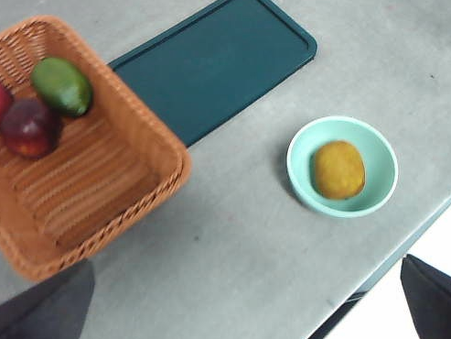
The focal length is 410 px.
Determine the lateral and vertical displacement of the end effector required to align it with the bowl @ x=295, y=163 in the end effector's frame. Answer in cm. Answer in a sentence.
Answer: The sideways and vertical offset from the gripper's axis to the bowl @ x=295, y=163 is 5.3 cm to the right and 9.5 cm down.
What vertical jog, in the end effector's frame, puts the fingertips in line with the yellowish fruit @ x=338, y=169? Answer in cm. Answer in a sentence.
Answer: The TCP, moving up or down in the gripper frame to center on the yellowish fruit @ x=338, y=169, needs to go 9.1 cm down.
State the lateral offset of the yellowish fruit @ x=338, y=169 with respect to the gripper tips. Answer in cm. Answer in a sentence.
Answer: In the left-right direction, the yellowish fruit @ x=338, y=169 is displaced from the claw by 9.8 cm to the right.
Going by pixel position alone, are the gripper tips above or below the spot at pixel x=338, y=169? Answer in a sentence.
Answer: The gripper tips appear below the spot at pixel x=338, y=169 in the shot.
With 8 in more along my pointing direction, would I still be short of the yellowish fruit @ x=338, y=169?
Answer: yes
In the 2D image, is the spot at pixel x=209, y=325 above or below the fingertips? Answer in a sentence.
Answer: The spot at pixel x=209, y=325 appears below the fingertips in the 2D image.
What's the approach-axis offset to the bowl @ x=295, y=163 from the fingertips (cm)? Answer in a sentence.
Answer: The bowl @ x=295, y=163 lies ahead of the gripper tips, along the gripper axis, by 35.3 cm.
